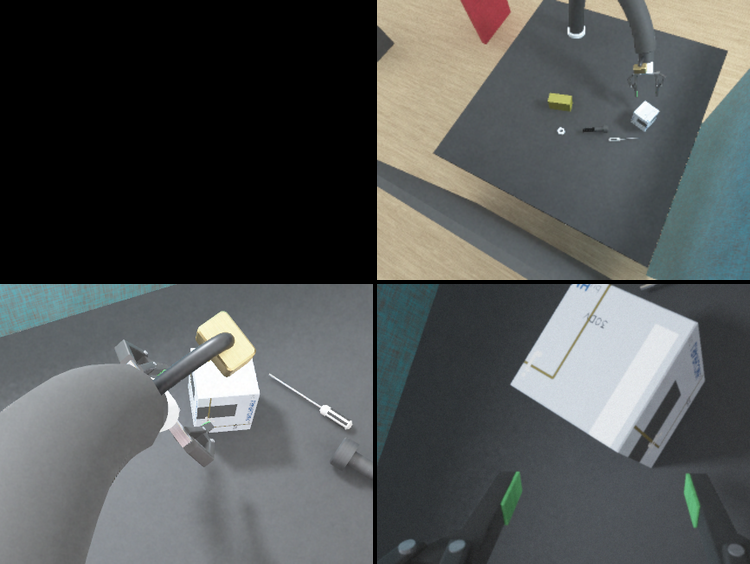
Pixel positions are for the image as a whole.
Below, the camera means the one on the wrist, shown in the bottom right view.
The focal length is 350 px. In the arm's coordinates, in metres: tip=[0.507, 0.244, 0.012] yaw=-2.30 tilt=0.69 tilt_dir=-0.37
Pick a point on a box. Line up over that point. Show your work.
Box: pixel (615, 367)
Going straight down, the gripper lands at: (646, 488)
Gap right in the image ~ 0.002 m
Gap up in the image ~ 0.055 m
Image right, in the arm's axes = (cos(yaw), sin(yaw)) = (cos(-2.30), sin(-2.30)) = (-0.666, -0.746)
Image up, in the arm's axes = (-sin(yaw), cos(yaw)) = (0.746, -0.666)
Move = gap right * image right + gap up * image up = 0.002 * (-0.666, -0.746) + 0.055 * (0.746, -0.666) = (0.040, -0.038) m
Target = tip + move = (0.507, 0.244) + (0.040, -0.038) = (0.547, 0.206) m
Distance to move = sqrt(0.040**2 + (-0.038)**2) = 0.055 m
Lined up before moving (within 0.02 m)? 0.055 >= 0.02, so no
